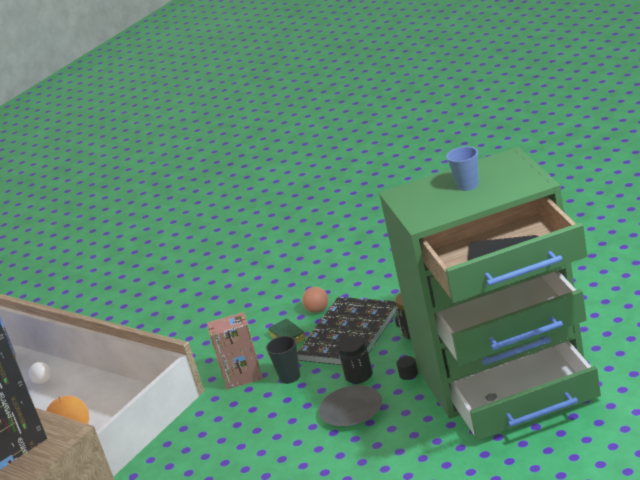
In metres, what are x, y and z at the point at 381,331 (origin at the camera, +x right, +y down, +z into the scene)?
(0.151, 0.225, 3.206)

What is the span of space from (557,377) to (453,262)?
1.351 ft

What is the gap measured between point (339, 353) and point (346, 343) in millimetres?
29

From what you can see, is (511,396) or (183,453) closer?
(511,396)

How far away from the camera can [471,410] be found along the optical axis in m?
2.731

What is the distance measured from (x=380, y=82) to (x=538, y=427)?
6.567ft

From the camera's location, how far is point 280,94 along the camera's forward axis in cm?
462.2

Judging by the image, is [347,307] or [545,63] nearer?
[347,307]

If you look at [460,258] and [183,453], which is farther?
[183,453]

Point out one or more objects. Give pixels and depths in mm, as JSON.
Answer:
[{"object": "cylinder", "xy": [407, 367], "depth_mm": 3001}, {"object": "sponge", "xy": [287, 330], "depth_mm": 3261}]

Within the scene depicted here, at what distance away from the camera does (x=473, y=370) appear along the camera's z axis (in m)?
2.812

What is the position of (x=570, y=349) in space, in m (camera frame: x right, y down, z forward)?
(0.551, 0.241, 2.870)

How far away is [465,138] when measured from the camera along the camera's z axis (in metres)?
4.018

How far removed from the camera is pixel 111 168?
14.397 feet

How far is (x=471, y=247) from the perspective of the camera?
270.2cm

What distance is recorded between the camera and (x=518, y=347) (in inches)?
110.94

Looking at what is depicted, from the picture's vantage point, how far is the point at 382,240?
359.3 centimetres

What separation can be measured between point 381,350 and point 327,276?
40.7 centimetres
